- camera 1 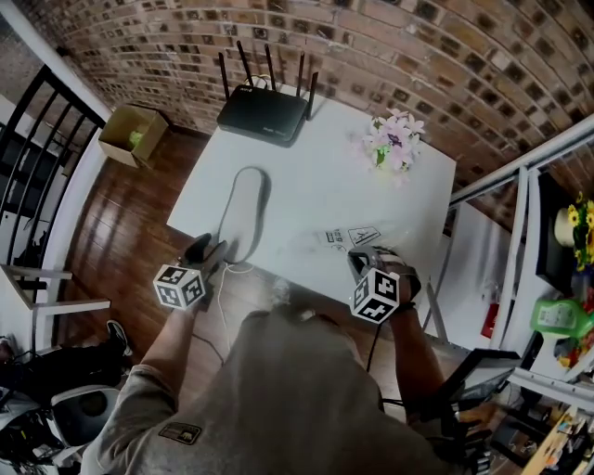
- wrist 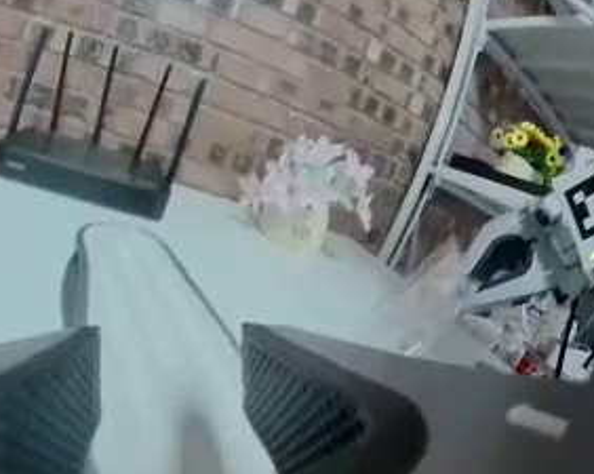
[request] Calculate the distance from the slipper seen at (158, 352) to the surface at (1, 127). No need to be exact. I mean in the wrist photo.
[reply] 0.59 m
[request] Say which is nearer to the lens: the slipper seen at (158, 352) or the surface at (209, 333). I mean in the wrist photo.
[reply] the slipper seen at (158, 352)
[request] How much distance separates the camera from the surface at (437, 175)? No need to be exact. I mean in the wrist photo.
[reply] 0.86 m
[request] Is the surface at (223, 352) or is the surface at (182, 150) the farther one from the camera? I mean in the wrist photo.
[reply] the surface at (182, 150)
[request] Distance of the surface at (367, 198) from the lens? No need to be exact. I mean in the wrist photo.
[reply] 0.58 m
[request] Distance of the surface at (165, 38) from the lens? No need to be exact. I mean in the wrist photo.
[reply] 0.50 m
